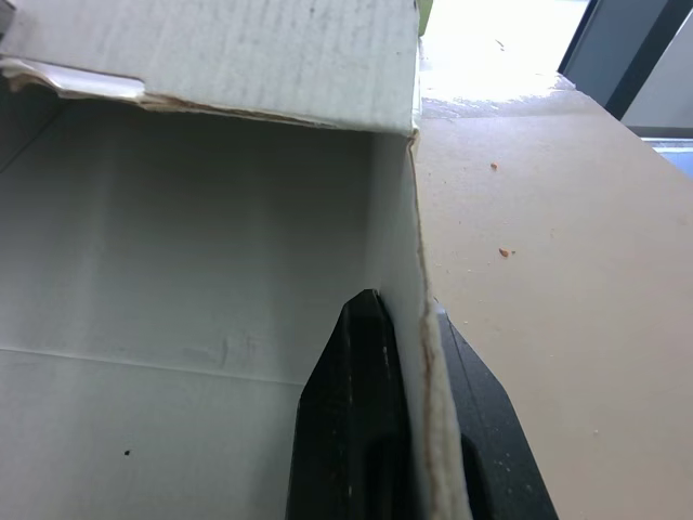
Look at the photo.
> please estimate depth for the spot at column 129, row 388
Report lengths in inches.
About 4.1 inches.
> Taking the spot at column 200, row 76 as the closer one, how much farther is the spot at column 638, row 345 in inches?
About 3.0 inches.
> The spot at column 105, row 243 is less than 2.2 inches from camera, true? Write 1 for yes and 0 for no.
0
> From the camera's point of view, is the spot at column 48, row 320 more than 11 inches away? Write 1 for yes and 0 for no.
0
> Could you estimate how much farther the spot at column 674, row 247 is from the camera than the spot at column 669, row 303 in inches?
About 1.0 inches.
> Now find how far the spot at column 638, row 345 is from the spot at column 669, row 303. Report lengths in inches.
About 1.2 inches.
